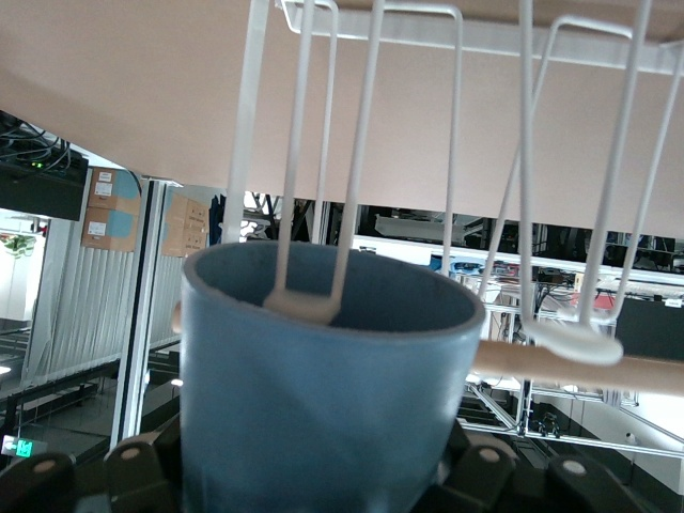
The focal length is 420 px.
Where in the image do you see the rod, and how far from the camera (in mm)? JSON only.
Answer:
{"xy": [597, 372], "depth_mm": 154}

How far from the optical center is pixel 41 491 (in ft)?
0.30

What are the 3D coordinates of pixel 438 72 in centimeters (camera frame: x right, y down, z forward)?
(6.5, -13.2, 28.9)

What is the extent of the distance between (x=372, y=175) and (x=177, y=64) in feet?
1.09

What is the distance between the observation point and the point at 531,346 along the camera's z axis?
156 mm

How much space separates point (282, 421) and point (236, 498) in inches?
0.96

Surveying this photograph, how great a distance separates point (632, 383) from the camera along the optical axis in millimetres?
152

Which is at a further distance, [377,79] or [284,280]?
[377,79]

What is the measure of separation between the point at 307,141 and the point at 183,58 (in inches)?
7.31

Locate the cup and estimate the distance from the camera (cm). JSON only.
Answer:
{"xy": [321, 397], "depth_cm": 7.9}

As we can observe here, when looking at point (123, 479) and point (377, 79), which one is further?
point (377, 79)

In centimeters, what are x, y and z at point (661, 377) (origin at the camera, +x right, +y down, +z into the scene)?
(11.7, 4.3, 15.2)

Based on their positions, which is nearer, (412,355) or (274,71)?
(412,355)

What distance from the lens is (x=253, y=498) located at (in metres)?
0.09

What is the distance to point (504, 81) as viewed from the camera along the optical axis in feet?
0.95

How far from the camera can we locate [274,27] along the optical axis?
25.8 cm

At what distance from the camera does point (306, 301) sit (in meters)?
0.13

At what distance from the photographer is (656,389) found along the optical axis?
0.495 ft

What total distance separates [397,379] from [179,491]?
2.65 inches
